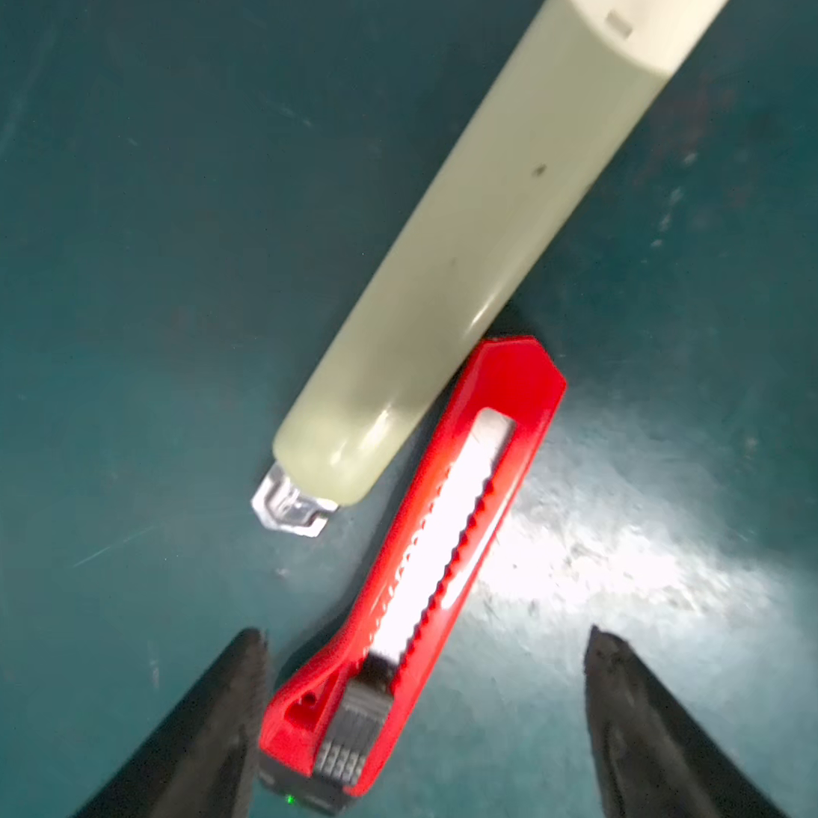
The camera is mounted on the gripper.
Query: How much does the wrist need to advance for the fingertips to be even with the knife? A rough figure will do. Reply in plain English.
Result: Approx. 4 cm.
